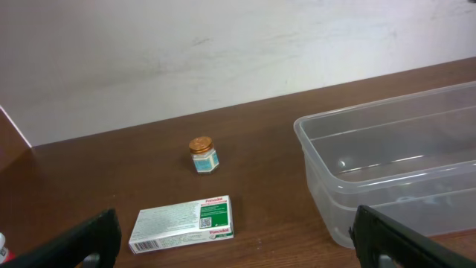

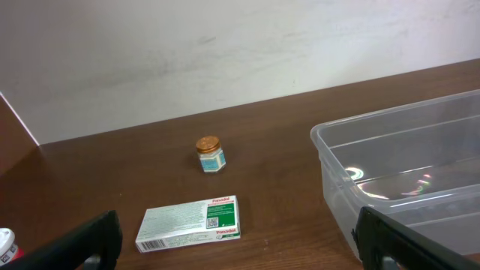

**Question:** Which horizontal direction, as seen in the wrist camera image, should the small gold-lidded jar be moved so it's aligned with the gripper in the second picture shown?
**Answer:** right

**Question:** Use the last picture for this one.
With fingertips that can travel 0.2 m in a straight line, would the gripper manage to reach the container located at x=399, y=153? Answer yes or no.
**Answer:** no

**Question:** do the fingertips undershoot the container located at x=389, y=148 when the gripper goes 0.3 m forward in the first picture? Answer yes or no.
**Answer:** no

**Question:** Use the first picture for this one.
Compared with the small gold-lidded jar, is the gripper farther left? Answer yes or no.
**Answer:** no

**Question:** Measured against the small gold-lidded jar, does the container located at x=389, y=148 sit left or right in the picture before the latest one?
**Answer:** right

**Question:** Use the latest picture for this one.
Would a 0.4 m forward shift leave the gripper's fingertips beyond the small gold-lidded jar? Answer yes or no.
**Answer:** yes

